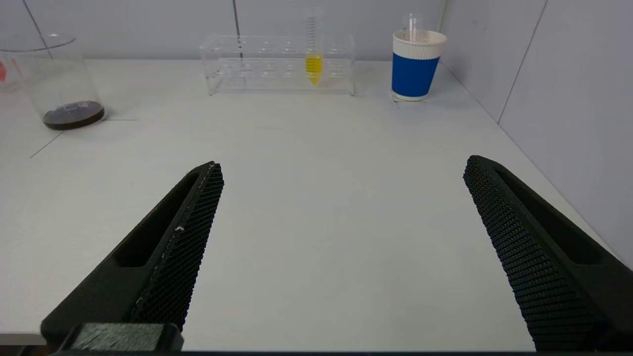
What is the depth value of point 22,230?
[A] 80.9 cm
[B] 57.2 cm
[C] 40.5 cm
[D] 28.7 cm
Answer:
[D] 28.7 cm
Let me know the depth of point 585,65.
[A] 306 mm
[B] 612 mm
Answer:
[A] 306 mm
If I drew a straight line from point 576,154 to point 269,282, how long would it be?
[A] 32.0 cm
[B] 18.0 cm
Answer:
[A] 32.0 cm
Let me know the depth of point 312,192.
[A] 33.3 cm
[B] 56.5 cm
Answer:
[A] 33.3 cm
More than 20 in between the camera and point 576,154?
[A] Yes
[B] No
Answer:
[B] No
